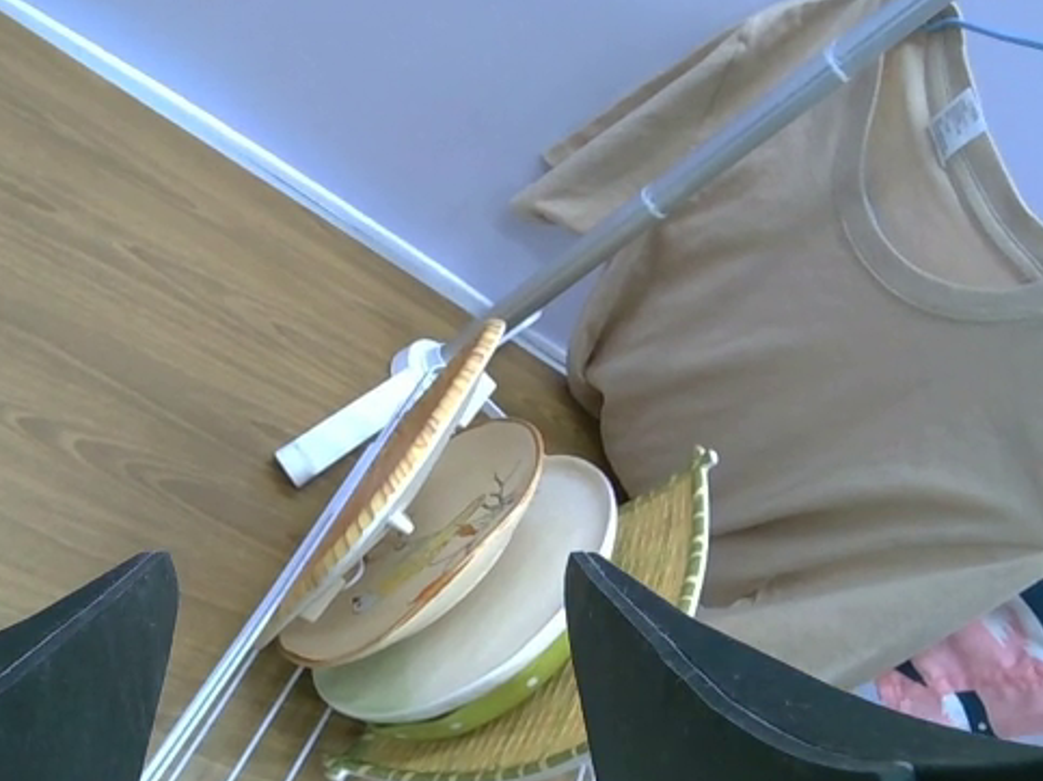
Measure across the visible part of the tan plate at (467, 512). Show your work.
True size ≈ 17.2 cm
Opposite edges: (332, 663), (534, 432)
Apparent size = √((534 - 332)² + (663 - 432)²) = 307 px
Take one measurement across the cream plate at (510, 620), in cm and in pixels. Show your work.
True size ≈ 18.1 cm
Opposite edges: (367, 720), (613, 493)
Apparent size = √((613 - 367)² + (720 - 493)²) = 335 px
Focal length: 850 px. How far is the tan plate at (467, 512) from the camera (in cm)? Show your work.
Depth = focal length × true size / apparent size = 850 × 17.2 / 307 = 47.6 cm
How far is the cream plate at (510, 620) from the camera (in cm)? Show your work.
Depth = focal length × true size / apparent size = 850 × 18.1 / 335 = 45.9 cm
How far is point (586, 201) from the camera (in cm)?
70.8
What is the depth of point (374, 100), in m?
0.690
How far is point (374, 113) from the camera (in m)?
0.698
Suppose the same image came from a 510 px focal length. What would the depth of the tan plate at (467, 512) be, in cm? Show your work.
Depth = focal length × true size / apparent size = 510 × 17.2 / 307 = 28.6 cm
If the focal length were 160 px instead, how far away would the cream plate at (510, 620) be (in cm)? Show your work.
Depth = focal length × true size / apparent size = 160 × 18.1 / 335 = 8.6 cm
